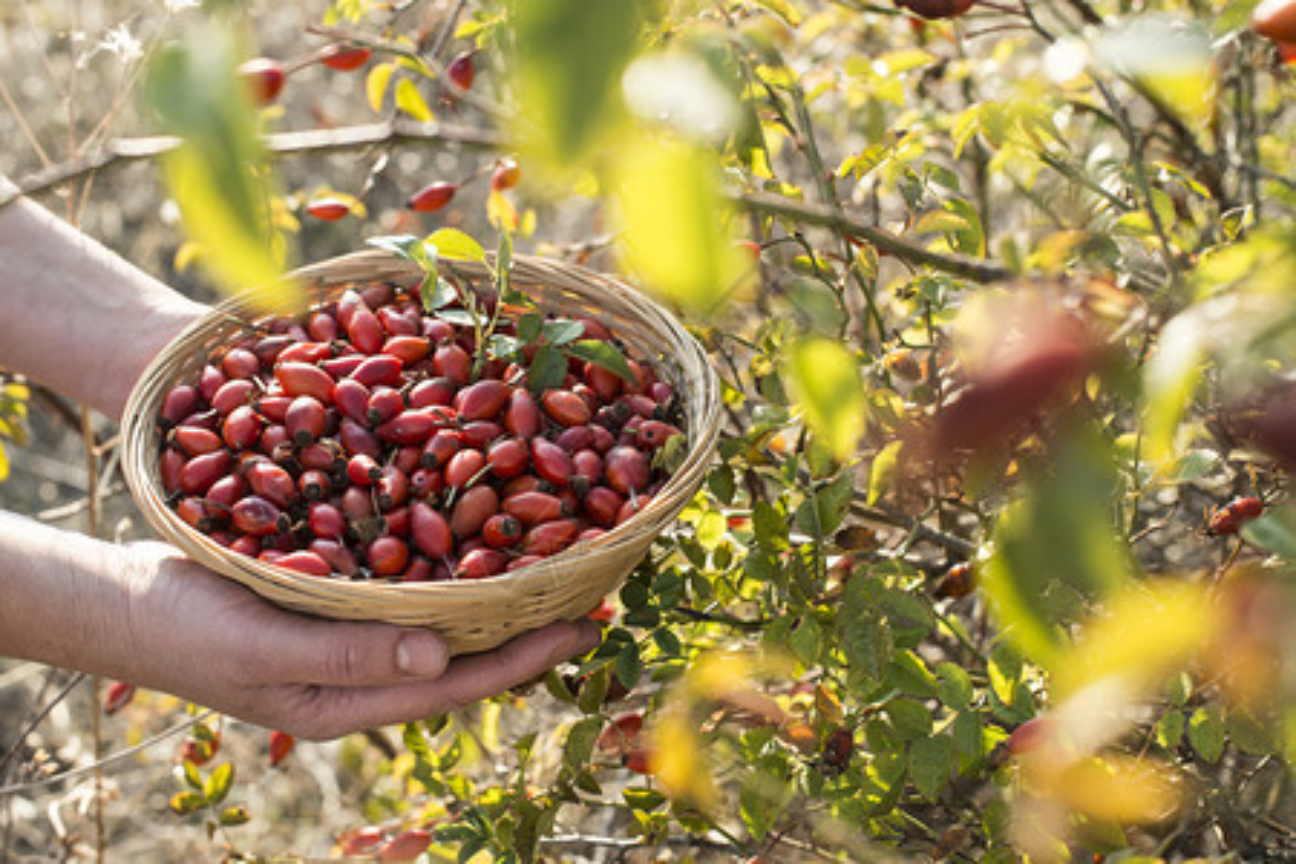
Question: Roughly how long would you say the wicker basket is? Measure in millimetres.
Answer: 235

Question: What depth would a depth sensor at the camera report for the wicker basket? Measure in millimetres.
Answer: 798

